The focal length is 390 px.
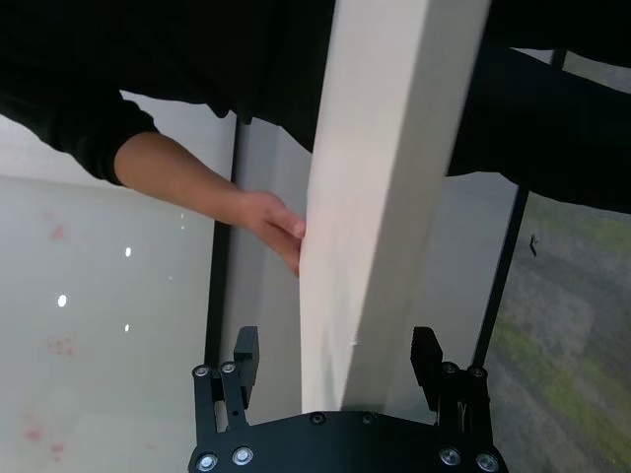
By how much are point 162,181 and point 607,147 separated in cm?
61.2

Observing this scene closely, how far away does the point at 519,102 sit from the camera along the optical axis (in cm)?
53.5

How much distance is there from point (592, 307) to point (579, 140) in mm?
647

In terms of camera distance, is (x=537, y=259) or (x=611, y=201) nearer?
(x=611, y=201)

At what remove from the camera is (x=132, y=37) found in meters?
0.482

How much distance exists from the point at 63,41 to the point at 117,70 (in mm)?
65

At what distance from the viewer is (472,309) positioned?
4.667 feet

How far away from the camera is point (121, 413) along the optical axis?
1.430 m

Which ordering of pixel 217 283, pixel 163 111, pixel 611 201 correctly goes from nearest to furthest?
pixel 611 201 < pixel 163 111 < pixel 217 283

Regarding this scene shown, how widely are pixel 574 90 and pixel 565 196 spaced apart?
0.156 m

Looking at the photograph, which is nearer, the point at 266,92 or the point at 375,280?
the point at 375,280

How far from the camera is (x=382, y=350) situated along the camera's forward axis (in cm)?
12.1

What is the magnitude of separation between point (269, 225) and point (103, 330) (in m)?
1.139

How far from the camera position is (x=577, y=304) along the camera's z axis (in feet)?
3.371

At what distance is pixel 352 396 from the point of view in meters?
0.128

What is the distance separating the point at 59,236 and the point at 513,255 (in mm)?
1516

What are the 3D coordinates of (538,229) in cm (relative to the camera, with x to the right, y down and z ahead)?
(72.3, -3.7, 121.9)

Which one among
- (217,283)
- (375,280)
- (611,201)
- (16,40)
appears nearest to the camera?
(375,280)

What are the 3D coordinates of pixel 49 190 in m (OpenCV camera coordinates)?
(-0.815, -0.156, 1.196)

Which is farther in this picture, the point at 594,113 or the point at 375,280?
the point at 594,113

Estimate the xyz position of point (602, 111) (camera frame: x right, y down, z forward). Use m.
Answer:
(0.400, -0.176, 0.525)

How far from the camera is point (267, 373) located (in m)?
1.437

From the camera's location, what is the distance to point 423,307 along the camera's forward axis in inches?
55.44
